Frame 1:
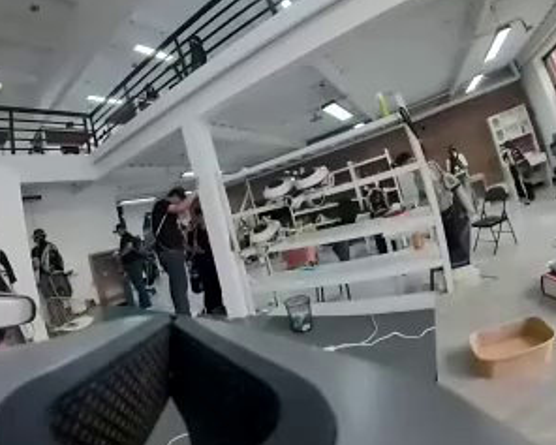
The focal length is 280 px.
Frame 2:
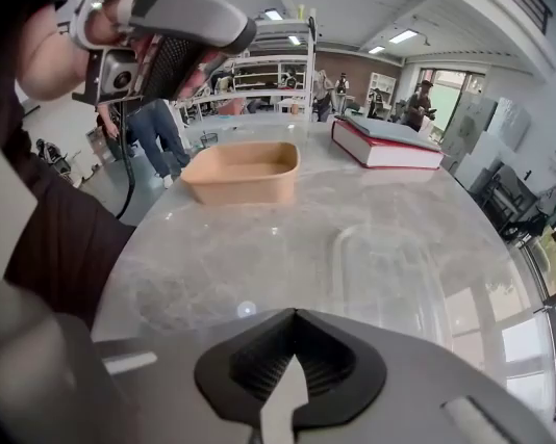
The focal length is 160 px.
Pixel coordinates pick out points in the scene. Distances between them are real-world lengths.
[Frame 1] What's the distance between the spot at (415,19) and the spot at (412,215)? 2.16 m
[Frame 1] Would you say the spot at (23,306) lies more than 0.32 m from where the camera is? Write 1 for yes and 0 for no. 0
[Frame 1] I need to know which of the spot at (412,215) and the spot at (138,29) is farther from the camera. The spot at (138,29)
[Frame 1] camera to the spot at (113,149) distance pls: 3.73 m
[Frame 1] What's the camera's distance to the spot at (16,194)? 1.94 m
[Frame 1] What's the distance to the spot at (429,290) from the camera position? 3.34 m
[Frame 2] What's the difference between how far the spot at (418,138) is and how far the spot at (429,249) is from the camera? 0.12 m
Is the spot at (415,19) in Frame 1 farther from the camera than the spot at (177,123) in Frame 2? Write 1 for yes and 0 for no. 1
